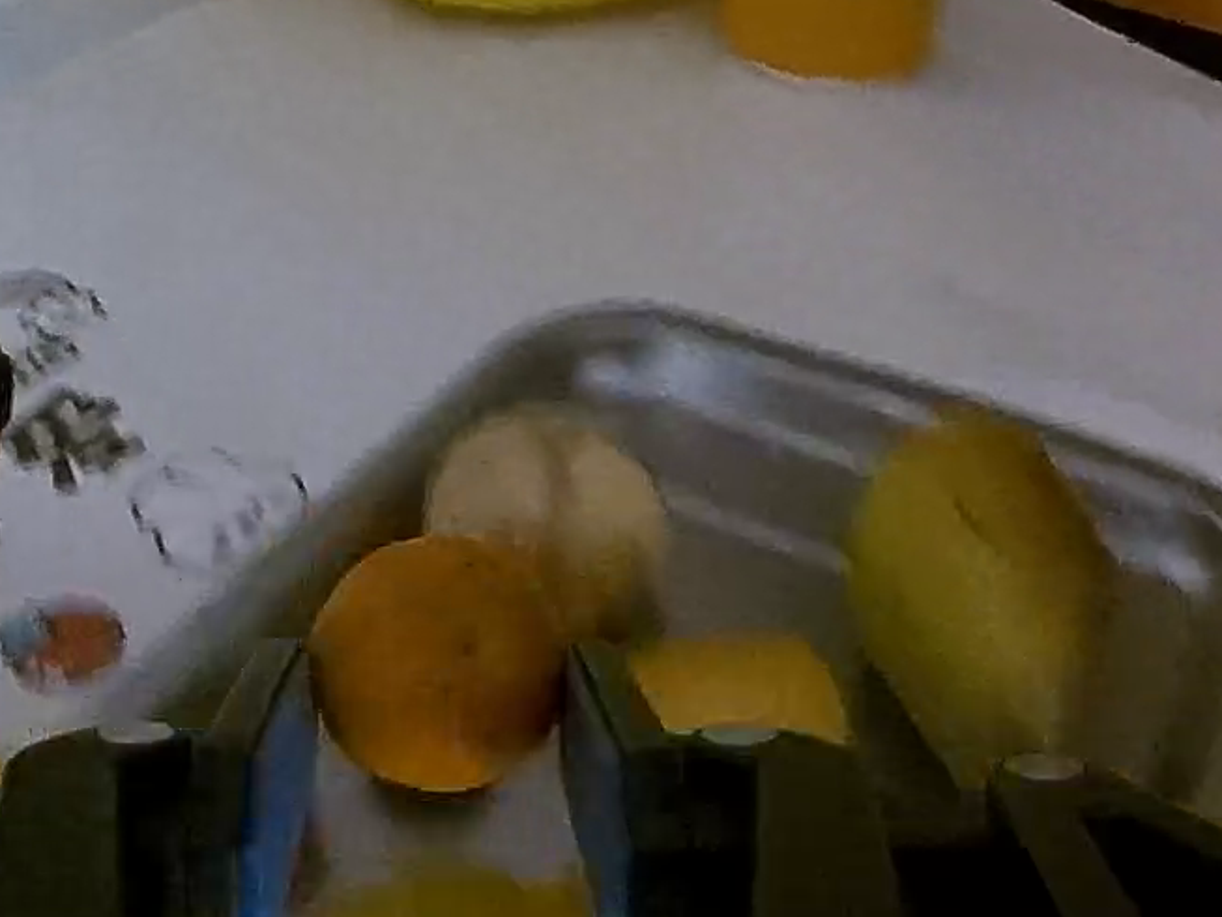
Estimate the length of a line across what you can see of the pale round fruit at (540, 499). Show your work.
Real size ~ 5.1 cm
Edges: (456, 440), (657, 580)
Apparent size = sqrt((657 - 456)**2 + (580 - 440)**2) = 245 px
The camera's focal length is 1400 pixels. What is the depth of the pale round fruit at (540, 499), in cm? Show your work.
Depth = focal length * real size / apparent size = 1400 * 5.1 / 245 = 29.1 cm
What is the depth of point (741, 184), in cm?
44.2
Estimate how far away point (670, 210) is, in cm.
43.4
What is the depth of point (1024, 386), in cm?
35.5
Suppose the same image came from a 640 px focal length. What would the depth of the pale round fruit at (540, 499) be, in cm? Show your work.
Depth = focal length * real size / apparent size = 640 * 5.1 / 245 = 13.3 cm
